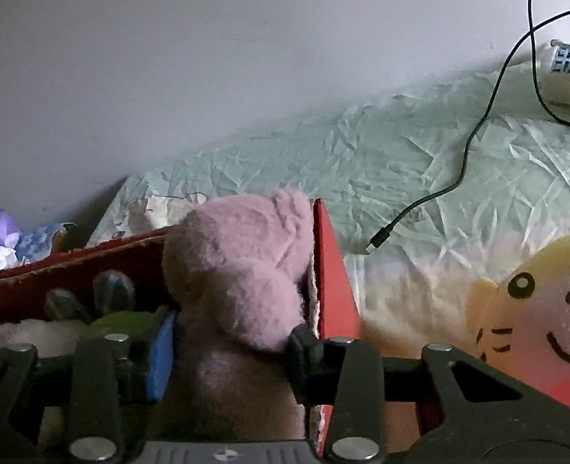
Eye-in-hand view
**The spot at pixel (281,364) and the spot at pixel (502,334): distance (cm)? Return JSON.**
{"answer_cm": 13.1}

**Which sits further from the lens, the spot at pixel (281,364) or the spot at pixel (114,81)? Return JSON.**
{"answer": "spot at pixel (114,81)"}

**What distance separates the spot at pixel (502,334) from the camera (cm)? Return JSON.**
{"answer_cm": 19.5}

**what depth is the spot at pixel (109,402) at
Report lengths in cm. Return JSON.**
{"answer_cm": 6.5}

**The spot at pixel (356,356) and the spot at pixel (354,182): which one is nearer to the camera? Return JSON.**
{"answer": "spot at pixel (356,356)"}

